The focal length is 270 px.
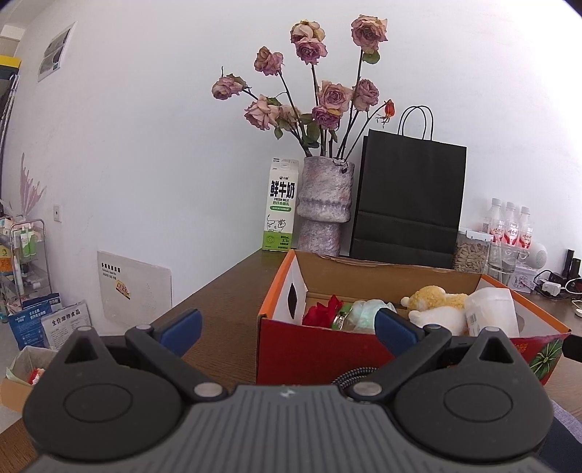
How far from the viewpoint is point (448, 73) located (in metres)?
0.577

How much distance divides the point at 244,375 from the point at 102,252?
41.26 inches

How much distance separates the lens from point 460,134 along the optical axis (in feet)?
1.993

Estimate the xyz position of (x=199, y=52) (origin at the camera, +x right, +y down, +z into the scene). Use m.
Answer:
(-0.302, -0.651, 0.722)

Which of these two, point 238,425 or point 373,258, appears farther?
point 373,258

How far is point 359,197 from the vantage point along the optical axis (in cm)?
60.8

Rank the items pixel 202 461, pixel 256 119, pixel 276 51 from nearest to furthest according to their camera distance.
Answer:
pixel 202 461 < pixel 256 119 < pixel 276 51

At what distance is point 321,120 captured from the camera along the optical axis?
0.514m

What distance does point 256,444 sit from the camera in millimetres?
41

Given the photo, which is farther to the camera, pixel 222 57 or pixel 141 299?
pixel 141 299

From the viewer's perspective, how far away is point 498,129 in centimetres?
57.1

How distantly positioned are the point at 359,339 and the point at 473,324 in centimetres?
17.2

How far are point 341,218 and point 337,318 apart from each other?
40.0 cm

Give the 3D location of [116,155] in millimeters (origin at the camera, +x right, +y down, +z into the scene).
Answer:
(-665, -341, 859)

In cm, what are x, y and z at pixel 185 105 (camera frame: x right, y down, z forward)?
(-33.8, -45.4, 76.6)

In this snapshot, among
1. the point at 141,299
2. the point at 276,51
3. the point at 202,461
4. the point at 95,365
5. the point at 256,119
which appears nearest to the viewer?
the point at 202,461

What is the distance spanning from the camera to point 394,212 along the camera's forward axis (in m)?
0.592

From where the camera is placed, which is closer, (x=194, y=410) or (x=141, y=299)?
(x=194, y=410)

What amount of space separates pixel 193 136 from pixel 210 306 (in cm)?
63.8

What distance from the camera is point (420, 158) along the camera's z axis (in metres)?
0.564

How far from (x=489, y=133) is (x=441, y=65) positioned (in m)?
0.244

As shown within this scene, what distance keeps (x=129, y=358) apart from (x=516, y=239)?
86.7 cm

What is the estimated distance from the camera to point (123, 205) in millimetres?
887
